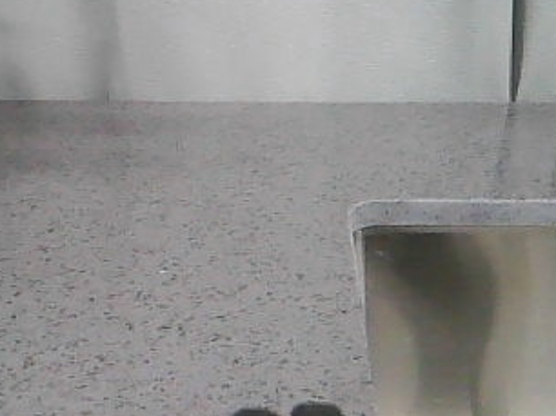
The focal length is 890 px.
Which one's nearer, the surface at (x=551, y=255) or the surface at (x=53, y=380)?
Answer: surface at (x=53, y=380)
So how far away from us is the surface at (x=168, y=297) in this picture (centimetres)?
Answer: 40.8
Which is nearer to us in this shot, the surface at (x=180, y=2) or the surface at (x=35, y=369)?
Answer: surface at (x=35, y=369)
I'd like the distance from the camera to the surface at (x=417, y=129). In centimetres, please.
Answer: 60.4
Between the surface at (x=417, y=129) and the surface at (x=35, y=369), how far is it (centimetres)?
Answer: 33.0
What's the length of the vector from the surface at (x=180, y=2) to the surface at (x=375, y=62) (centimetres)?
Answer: 14.4
